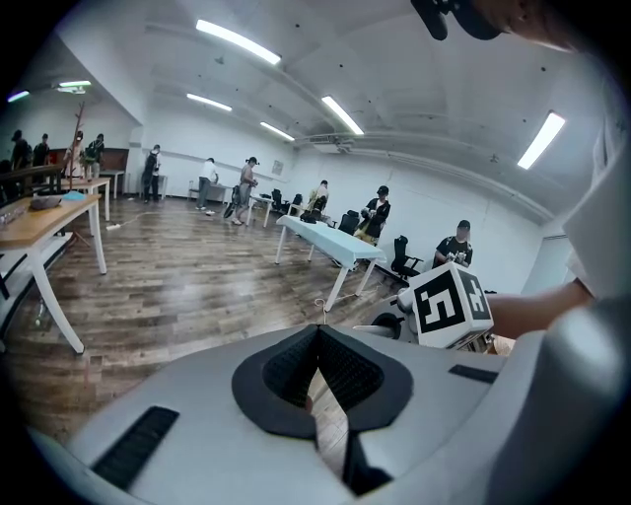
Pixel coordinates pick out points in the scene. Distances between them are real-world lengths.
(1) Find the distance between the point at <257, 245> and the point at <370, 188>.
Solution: about 3.36 metres
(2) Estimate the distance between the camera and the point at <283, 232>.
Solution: about 2.11 metres
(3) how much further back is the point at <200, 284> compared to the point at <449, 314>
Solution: about 1.16 metres
